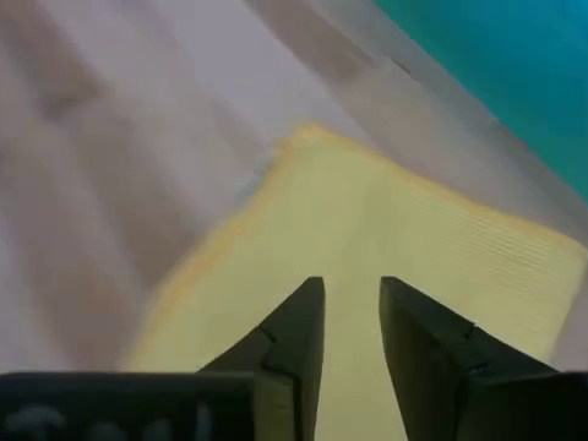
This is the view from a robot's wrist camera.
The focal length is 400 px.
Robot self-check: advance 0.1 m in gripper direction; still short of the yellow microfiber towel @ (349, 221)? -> no
